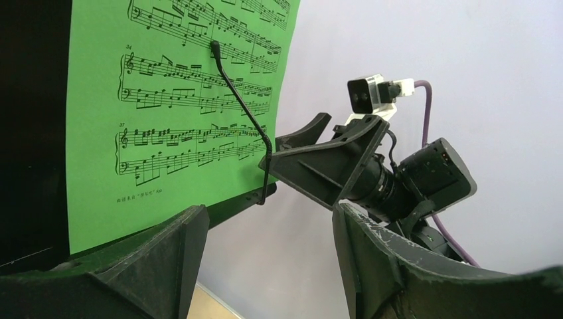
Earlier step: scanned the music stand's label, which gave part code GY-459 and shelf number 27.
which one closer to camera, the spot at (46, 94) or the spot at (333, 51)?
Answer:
the spot at (46, 94)
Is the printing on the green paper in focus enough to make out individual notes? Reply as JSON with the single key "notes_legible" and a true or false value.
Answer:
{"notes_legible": true}
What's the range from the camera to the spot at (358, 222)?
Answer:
approx. 113 mm
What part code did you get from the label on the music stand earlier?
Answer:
The part code on the label was GY-459.
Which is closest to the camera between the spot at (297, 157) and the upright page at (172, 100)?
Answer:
the upright page at (172, 100)
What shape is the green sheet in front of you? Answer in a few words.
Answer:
Flat and rectangular
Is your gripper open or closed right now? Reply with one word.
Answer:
Open
